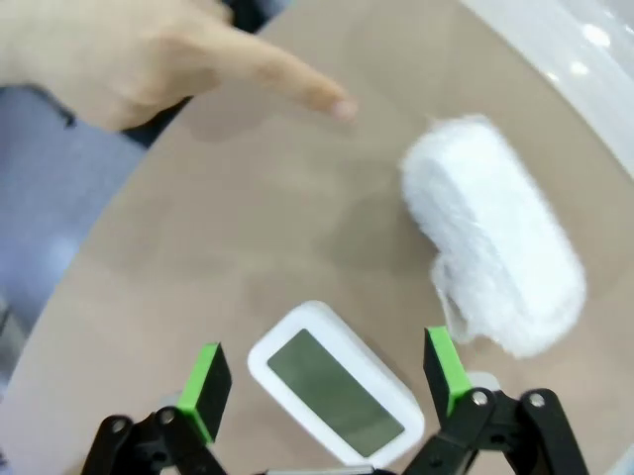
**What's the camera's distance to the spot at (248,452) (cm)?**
29.9 centimetres

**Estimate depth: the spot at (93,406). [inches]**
12.6 inches

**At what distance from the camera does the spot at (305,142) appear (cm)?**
29.0 centimetres

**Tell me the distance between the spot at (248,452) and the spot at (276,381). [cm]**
11.8 centimetres

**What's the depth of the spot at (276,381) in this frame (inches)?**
9.7 inches

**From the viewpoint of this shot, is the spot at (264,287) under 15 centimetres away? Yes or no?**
No

